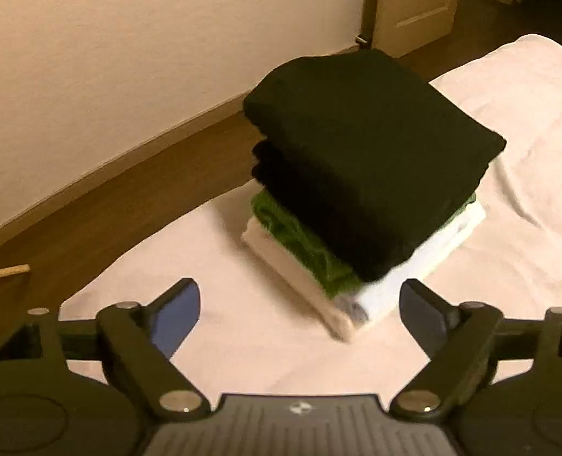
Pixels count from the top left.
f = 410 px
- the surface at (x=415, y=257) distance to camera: 44.4 centimetres
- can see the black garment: 1
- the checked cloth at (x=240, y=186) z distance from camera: not in this picture
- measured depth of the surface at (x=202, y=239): 51.3 centimetres
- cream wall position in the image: (x=91, y=4)
